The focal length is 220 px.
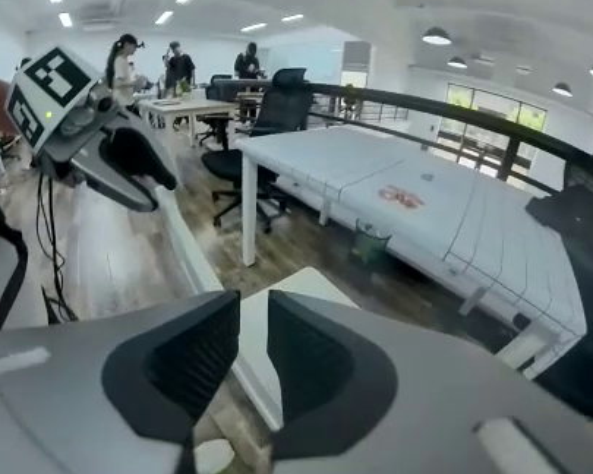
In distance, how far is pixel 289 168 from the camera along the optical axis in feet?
2.33

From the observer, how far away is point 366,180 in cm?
67.3

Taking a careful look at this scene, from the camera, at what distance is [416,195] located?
0.63 m

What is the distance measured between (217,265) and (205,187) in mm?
1052

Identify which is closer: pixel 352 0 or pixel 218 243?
pixel 218 243

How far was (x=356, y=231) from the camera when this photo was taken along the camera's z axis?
1417 mm

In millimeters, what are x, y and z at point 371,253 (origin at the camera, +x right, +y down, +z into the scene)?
(465, 112, 1406)

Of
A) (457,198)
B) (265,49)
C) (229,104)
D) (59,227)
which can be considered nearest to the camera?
(457,198)

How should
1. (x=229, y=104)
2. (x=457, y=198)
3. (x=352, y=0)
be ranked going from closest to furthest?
(x=457, y=198) → (x=229, y=104) → (x=352, y=0)

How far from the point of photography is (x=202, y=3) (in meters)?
2.78

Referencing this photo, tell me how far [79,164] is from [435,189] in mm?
865

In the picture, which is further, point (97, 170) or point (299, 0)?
point (299, 0)

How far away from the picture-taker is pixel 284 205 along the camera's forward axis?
1.87 meters

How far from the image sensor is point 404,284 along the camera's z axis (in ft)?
4.58

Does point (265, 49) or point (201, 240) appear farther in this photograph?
point (265, 49)

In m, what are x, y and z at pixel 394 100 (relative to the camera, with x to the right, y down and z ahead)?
(0.615, -0.771, 1.122)

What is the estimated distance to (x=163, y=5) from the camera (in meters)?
2.57

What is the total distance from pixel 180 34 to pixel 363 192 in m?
5.72

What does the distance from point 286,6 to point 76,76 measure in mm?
3553

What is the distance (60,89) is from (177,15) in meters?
5.87

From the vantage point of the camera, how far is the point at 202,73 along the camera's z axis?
382.1 centimetres

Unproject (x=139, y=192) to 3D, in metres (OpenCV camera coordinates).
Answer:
(-0.161, -0.040, 0.190)

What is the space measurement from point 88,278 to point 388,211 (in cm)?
153.2
